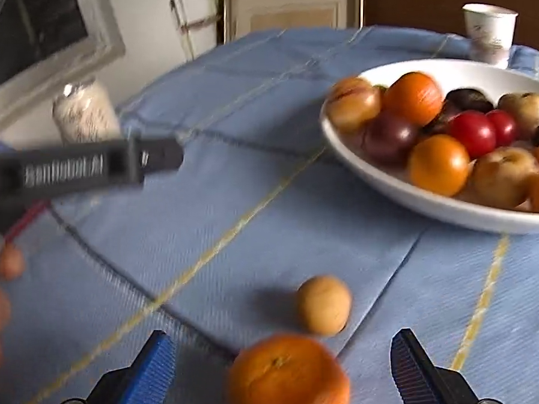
Suppose the small pale fruit seen at (x=323, y=297) gets packed so it sits right over the white paper cup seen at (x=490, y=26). In the photo, does the small pale fruit seen at (x=323, y=297) move left or right? -> Right.
In a re-render with exponential distance fog, which would show stronger contrast, the small pale fruit seen at (x=323, y=297) or the white paper cup? -> The small pale fruit.
If the small pale fruit seen at (x=323, y=297) were nudged slightly to the right from the camera's view, would the small pale fruit seen at (x=323, y=297) and the white paper cup end up further apart or closer together? -> Closer together.
If you faced the camera, which of your ears, right or left, would be nearer to the white plate seen at (x=396, y=186)? -> Left.
Stitching this image onto the left end of a panorama, would the white plate seen at (x=396, y=186) sit nearer the stitch line than the far edge? -> Yes.
